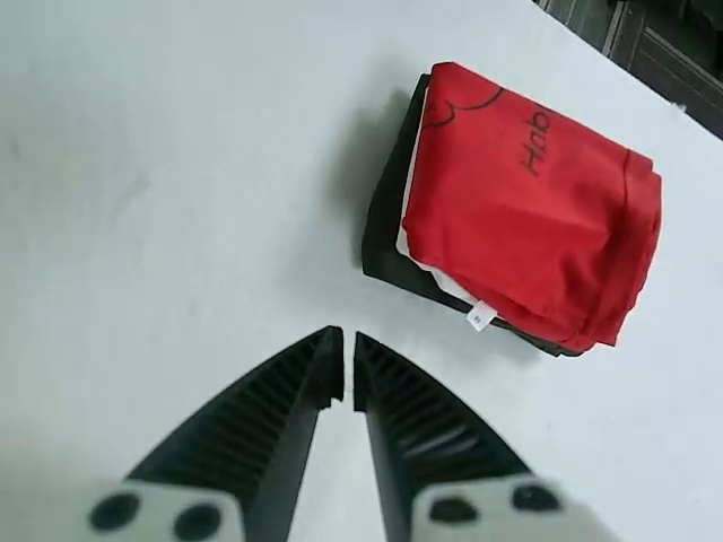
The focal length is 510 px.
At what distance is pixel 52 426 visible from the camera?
0.27 metres

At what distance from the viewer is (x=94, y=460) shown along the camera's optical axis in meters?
0.27

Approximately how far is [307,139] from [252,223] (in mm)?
71

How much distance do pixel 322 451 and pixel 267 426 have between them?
0.748 ft

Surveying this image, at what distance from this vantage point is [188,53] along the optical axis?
329 mm

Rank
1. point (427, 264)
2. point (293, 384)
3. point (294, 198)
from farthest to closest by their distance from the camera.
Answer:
1. point (294, 198)
2. point (427, 264)
3. point (293, 384)

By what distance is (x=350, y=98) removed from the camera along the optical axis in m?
0.36

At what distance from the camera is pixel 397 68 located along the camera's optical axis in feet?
1.24

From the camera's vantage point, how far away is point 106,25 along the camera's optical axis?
315mm

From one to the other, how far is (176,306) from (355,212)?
0.13 meters

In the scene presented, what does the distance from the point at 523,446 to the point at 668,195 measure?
0.846 ft

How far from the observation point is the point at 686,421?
0.41 metres

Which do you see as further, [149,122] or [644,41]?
[644,41]

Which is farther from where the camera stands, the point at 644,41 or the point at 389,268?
the point at 644,41

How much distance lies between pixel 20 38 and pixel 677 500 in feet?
1.80

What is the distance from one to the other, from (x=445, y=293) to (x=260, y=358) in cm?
12.2

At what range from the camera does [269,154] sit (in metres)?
0.33

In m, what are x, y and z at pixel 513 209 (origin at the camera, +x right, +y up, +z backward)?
(0.079, 0.035, -0.286)

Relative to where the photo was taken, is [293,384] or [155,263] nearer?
[293,384]

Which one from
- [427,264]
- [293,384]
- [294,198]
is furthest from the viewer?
[294,198]

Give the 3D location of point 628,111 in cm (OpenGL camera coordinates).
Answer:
(22.4, 14.1, -44.9)

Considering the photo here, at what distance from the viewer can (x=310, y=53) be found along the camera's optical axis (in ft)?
1.17

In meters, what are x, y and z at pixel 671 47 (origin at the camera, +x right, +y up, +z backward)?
(0.915, 0.685, -1.561)
